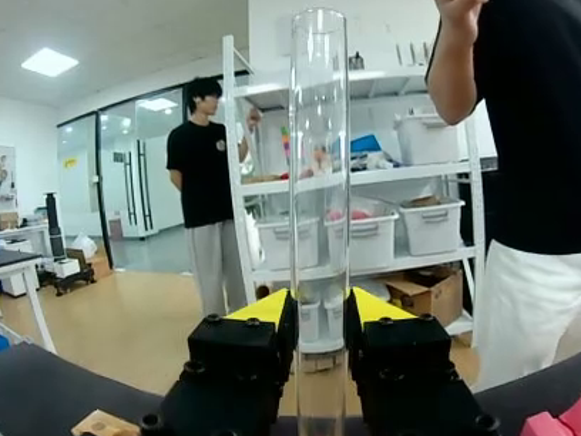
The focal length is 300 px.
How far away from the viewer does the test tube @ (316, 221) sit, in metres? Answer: Looks like 0.108 m.
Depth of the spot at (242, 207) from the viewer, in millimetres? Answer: Approximately 1425 mm.
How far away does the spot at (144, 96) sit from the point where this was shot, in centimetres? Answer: That's 339.2 cm.
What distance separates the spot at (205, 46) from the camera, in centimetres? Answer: The camera is 286.6 cm from the spot at (205, 46).
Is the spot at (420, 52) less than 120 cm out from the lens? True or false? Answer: False
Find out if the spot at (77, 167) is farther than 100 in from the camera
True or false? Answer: True
